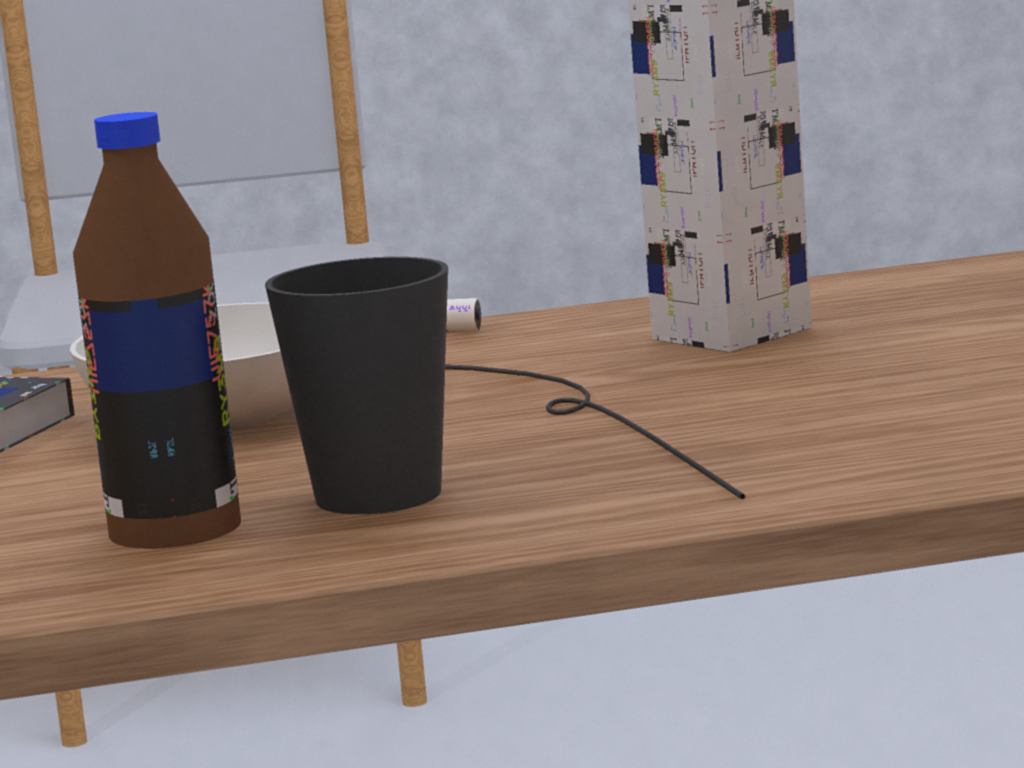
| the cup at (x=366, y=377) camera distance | 1.19 m |
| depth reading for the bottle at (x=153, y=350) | 1.17 m |
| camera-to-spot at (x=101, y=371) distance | 1.18 m |
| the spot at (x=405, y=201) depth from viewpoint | 4.51 m |
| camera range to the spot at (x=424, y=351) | 1.20 m |
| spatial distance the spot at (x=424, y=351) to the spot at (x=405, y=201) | 3.32 m |
